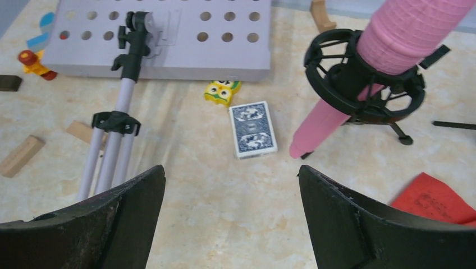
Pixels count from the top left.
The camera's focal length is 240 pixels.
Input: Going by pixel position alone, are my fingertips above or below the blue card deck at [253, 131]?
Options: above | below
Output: below
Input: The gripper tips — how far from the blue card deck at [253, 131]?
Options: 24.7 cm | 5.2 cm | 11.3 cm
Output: 24.7 cm
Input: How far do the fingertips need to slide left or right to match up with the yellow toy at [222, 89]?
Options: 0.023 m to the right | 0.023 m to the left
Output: 0.023 m to the left
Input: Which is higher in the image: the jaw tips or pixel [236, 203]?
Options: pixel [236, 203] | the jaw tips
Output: the jaw tips
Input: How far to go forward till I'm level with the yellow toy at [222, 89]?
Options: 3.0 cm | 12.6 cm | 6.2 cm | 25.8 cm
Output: 25.8 cm
